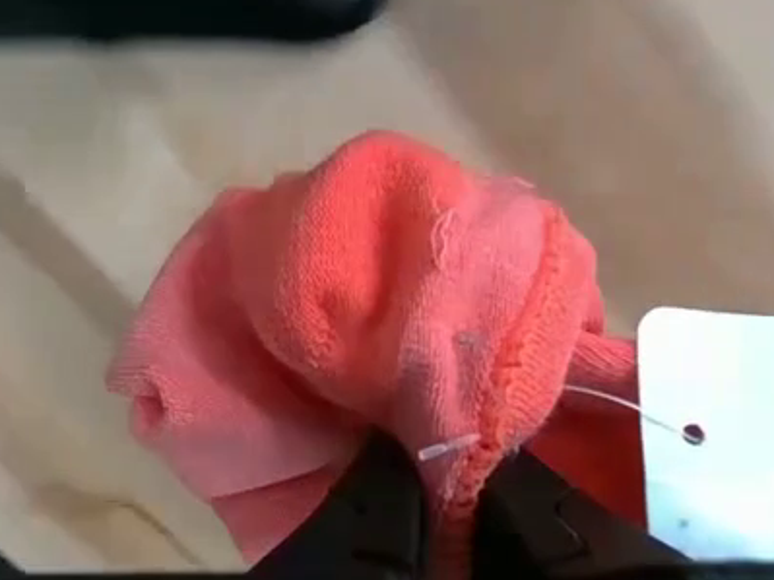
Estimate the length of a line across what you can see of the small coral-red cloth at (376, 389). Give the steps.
True size ≈ 7.6 cm
Opposite edges: (194, 491), (594, 268)
Apparent size = √((594 - 194)² + (491 - 268)²) = 458 px
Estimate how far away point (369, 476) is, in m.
0.08
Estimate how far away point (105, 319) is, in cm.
15.3
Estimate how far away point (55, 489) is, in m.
0.17
